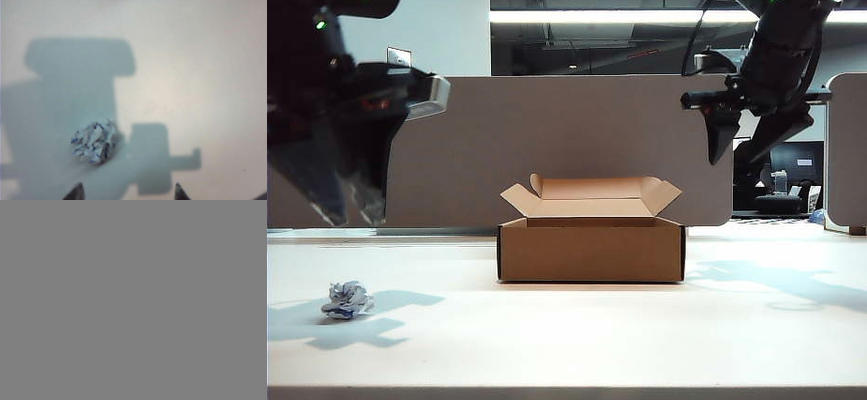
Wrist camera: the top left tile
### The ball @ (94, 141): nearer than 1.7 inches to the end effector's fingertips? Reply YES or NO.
NO

